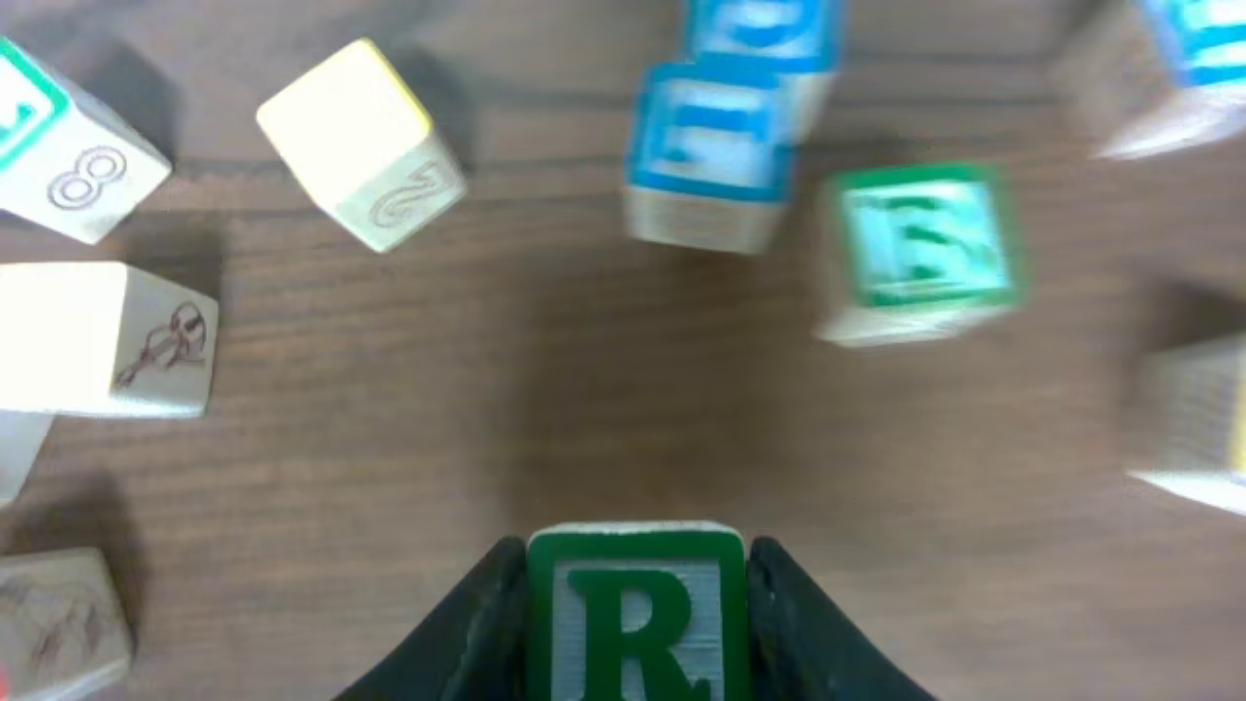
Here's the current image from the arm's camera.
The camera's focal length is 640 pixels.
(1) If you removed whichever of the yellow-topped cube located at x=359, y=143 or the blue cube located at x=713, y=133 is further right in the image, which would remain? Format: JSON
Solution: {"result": "the yellow-topped cube"}
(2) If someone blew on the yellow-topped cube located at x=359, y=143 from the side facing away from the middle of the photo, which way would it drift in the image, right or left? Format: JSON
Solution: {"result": "right"}
